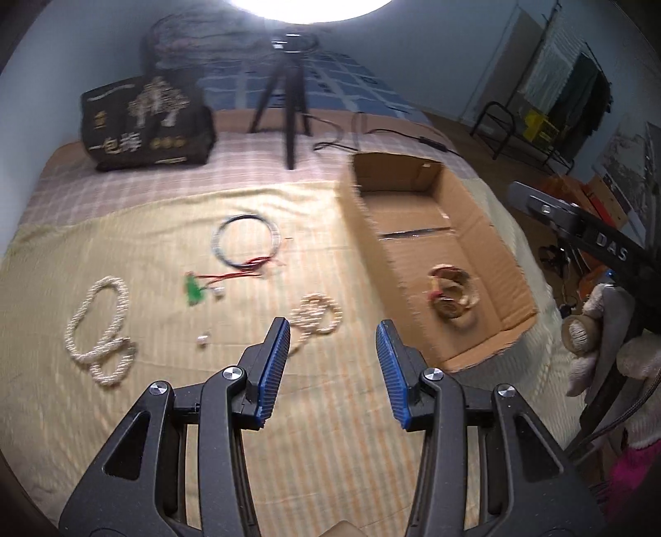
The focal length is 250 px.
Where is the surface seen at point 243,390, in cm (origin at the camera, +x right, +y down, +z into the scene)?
(-3.0, 4.4, 7.5)

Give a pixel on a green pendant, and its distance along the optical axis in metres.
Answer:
(193, 289), 0.223 metres

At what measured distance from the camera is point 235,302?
22.7 cm

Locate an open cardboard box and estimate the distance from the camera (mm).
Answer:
(492, 231), 282 mm

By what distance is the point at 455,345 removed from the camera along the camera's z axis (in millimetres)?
242

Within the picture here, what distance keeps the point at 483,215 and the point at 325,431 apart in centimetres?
31.2

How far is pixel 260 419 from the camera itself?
0.216ft

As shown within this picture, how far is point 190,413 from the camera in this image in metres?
0.061

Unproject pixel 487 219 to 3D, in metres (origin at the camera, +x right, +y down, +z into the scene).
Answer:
(0.206, -0.053, 0.287)

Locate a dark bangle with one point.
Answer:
[246, 241]

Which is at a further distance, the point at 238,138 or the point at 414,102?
the point at 414,102

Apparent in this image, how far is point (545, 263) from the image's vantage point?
934 millimetres

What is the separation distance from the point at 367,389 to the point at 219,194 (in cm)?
27.8

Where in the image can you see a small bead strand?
[316, 315]

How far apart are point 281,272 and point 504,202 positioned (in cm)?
141.3

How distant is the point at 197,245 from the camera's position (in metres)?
0.250

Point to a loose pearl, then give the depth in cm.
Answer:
(202, 339), 19.9 cm

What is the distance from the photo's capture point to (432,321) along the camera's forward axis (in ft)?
0.819

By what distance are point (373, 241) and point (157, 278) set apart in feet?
0.731

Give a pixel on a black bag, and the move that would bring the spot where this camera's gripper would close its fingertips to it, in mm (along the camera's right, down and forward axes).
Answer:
(144,124), offset (-265, -229, 120)

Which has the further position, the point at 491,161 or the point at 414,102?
the point at 414,102

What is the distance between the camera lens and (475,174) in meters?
0.480

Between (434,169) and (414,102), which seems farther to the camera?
(414,102)
